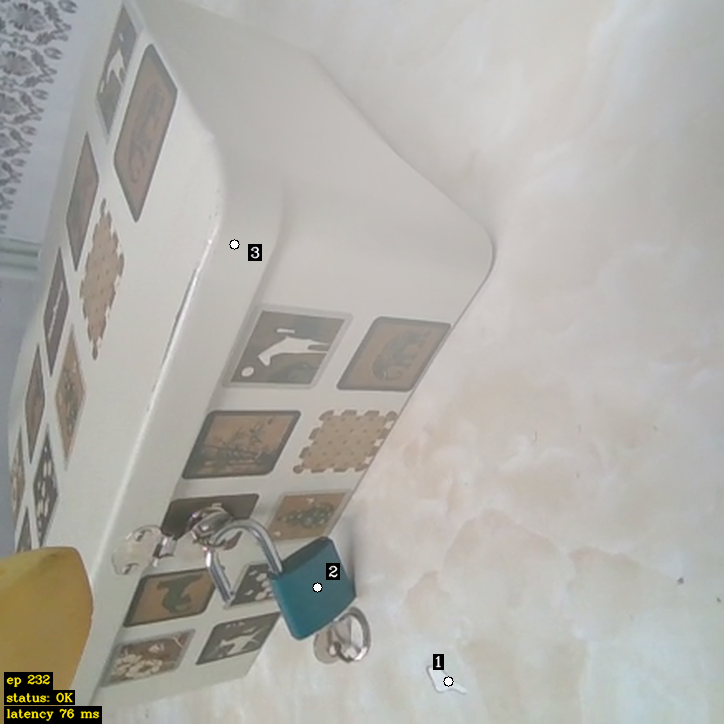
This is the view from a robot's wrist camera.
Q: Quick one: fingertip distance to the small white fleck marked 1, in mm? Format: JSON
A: {"value_mm": 118}
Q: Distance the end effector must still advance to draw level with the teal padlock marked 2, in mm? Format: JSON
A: {"value_mm": 90}
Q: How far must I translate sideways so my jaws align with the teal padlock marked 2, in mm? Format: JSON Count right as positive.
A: {"right_mm": -31}
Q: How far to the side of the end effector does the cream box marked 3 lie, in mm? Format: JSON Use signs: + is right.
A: {"right_mm": -38}
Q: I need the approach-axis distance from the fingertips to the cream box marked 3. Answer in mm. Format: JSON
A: {"value_mm": 66}
